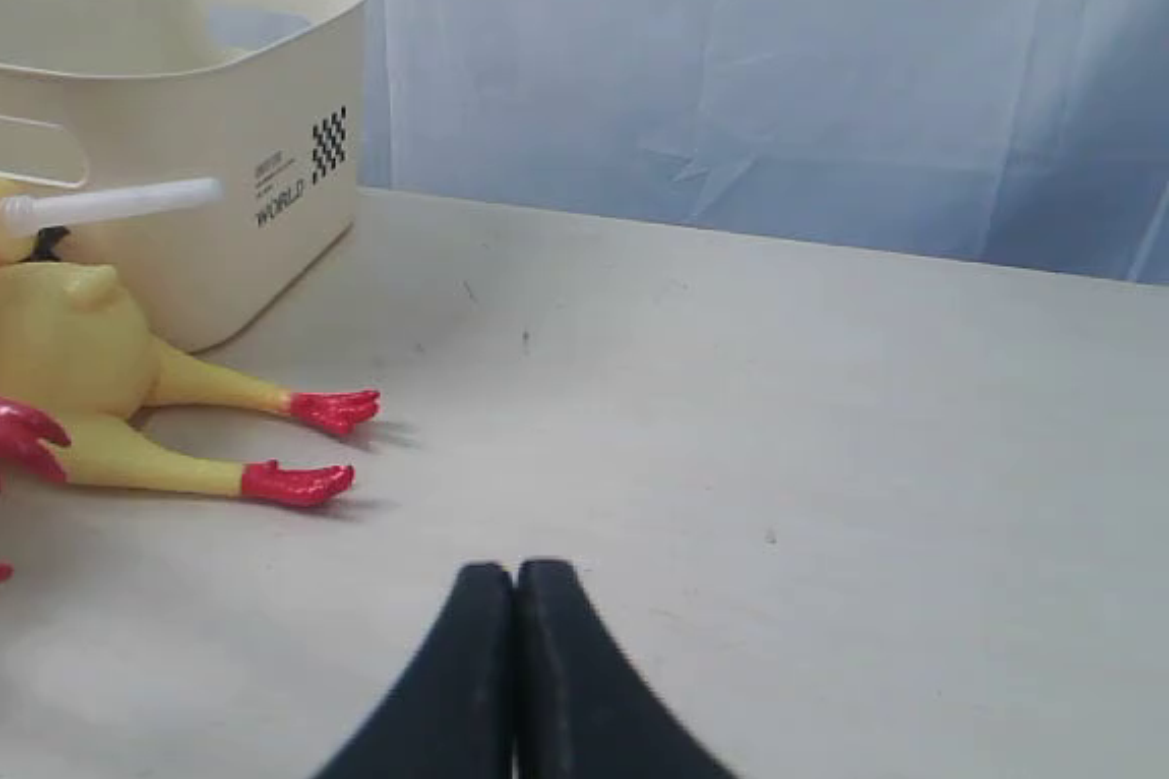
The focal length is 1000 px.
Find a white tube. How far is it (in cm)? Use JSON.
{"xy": [27, 214], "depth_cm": 42.3}
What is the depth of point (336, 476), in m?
0.40
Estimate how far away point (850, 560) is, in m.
0.40
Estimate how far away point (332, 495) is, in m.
0.40
